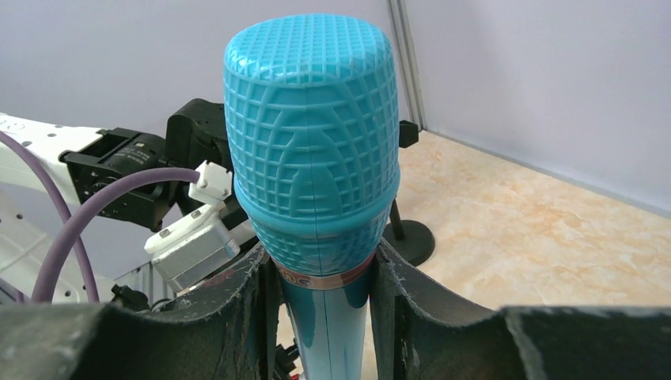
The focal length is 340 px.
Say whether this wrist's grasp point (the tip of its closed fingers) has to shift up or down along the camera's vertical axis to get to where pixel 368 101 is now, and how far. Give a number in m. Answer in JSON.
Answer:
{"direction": "up", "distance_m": 0.039}

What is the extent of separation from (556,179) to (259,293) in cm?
67.2

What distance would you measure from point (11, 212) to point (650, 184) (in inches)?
34.17

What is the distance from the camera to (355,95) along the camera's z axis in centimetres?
6.9

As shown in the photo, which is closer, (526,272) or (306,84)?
(306,84)

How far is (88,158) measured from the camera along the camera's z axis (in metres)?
0.281

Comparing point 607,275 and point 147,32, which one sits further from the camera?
point 147,32

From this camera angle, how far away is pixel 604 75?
0.502 meters

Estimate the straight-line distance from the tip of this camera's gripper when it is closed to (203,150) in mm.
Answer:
156

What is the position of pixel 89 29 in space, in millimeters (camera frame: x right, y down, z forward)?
(-423, -279, 580)

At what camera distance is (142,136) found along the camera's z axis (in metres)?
0.320

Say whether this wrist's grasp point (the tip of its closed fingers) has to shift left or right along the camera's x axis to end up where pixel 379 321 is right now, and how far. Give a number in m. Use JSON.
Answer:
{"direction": "right", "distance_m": 0.018}

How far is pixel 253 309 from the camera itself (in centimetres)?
8.6

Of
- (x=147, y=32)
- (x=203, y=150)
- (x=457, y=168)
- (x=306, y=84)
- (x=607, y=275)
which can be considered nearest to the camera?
(x=306, y=84)

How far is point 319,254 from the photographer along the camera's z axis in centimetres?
9.2

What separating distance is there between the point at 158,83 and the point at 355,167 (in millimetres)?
707

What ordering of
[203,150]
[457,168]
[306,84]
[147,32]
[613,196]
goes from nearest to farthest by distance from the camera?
[306,84]
[203,150]
[613,196]
[147,32]
[457,168]

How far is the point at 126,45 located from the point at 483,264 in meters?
0.716

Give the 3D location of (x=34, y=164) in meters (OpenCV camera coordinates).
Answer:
(-0.252, -0.024, 0.283)

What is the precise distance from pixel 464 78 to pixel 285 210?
2.531ft

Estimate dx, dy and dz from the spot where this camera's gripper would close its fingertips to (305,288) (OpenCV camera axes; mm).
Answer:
(-5, 9, -43)

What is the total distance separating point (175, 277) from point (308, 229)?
0.135 metres

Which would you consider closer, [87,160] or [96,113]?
[87,160]

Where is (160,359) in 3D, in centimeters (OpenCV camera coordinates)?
(-2.4, 2.3, 4.6)

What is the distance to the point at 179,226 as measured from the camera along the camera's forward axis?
0.625 feet

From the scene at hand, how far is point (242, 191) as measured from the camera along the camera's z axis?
0.290ft

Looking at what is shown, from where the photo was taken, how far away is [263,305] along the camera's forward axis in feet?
0.315
